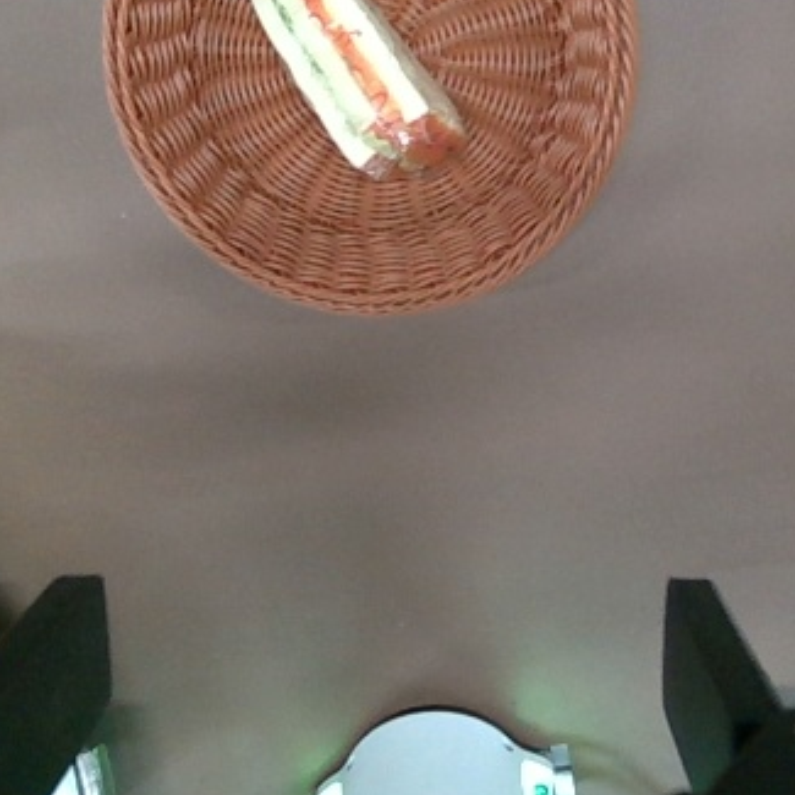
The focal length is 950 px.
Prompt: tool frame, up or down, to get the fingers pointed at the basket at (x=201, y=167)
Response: The gripper should go up.

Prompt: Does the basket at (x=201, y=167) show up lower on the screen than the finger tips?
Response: No.

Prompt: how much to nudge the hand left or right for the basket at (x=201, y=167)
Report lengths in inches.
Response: Approximately 5.6 inches left.

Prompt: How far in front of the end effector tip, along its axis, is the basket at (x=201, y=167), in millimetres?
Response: Still 416 millimetres.

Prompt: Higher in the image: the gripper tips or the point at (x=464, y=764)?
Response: The gripper tips are higher in the image.

